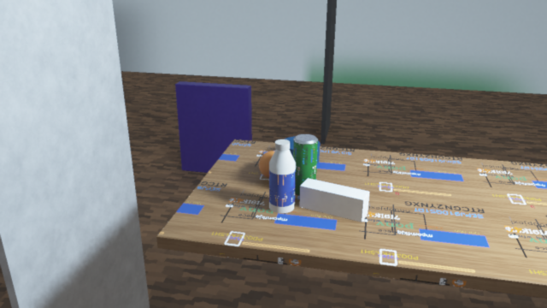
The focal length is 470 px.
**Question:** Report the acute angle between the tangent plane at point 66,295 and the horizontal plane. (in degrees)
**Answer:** 90 deg

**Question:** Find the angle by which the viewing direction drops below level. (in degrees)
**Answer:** 23 deg

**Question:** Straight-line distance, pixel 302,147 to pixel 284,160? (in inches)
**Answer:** 3.0in

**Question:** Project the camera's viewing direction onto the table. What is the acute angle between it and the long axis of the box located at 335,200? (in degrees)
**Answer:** 63 deg

